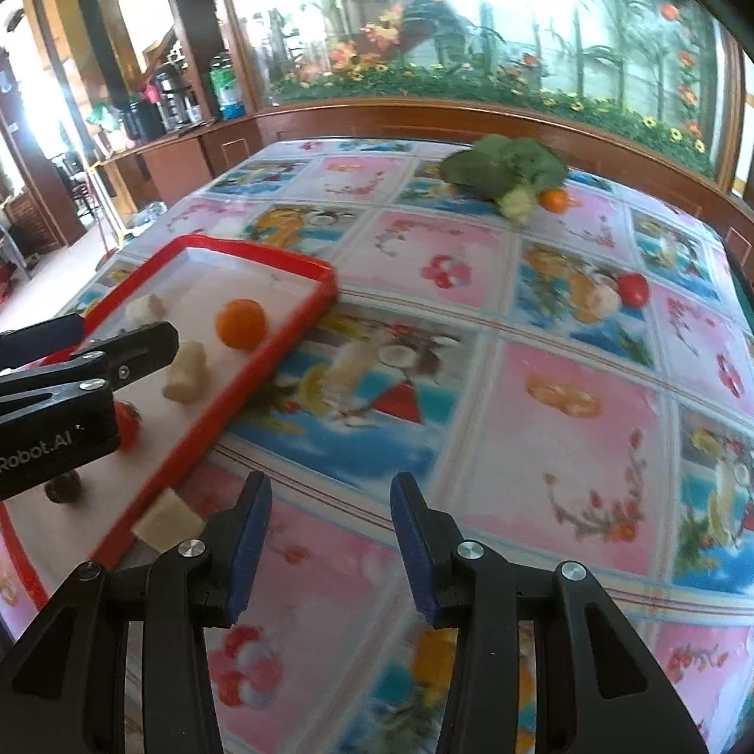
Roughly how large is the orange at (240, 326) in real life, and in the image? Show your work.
Actual span ≈ 3.4 cm
Endpoints: (240, 299), (240, 349)
Apparent span = 349 − 299 = 50 px
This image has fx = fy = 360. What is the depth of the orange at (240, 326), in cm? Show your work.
Depth = focal length × actual span / apparent span = 360 × 3.4 / 50 = 24.5 cm
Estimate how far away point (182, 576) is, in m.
0.07
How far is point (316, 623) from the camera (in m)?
0.14
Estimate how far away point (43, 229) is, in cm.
260.3
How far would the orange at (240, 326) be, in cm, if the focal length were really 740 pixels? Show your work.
Depth = focal length × actual span / apparent span = 740 × 3.4 / 50 = 50.3 cm
